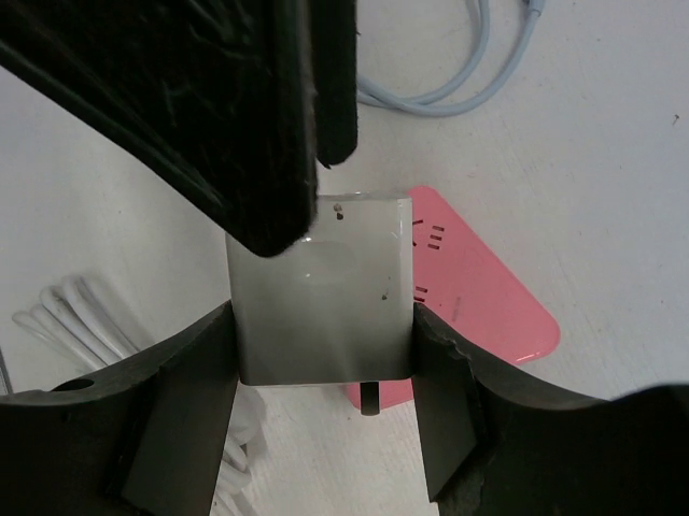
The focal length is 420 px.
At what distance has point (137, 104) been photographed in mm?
65

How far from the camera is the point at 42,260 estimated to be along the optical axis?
28.9 cm

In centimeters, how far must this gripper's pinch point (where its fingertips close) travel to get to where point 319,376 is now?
2.9

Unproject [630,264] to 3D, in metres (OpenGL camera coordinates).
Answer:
(0.214, 0.000, -0.313)

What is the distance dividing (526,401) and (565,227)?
291mm

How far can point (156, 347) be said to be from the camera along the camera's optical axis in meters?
0.100

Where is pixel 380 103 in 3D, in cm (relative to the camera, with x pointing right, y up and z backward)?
(2.7, 12.2, -31.9)

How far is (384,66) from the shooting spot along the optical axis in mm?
328

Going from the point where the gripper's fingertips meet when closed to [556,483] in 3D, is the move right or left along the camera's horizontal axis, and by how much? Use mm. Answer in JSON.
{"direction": "right", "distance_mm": 33}

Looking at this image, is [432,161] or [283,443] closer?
[283,443]

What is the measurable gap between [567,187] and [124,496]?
340 mm

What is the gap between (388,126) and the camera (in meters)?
0.320

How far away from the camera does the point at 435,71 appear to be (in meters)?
0.330

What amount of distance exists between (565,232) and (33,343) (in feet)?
1.259

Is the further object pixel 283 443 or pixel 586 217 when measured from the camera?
pixel 586 217

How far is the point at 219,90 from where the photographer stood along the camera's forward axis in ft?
0.207

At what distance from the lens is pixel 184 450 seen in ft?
0.310

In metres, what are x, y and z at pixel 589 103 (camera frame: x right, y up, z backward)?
(0.196, 0.129, -0.334)

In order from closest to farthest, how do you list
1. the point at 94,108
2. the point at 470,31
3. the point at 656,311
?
the point at 94,108
the point at 656,311
the point at 470,31

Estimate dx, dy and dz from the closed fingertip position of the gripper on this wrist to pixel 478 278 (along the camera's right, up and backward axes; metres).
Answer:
(0.090, 0.007, -0.114)

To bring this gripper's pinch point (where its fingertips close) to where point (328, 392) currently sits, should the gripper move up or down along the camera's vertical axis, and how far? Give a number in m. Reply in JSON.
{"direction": "down", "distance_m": 0.071}

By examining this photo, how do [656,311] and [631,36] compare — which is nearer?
[656,311]

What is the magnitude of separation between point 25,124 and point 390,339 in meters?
0.330

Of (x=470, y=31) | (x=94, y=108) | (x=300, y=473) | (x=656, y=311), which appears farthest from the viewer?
(x=470, y=31)

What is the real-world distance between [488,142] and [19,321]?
33.9 centimetres

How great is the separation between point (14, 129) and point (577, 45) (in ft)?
1.446

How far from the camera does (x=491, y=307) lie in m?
0.259
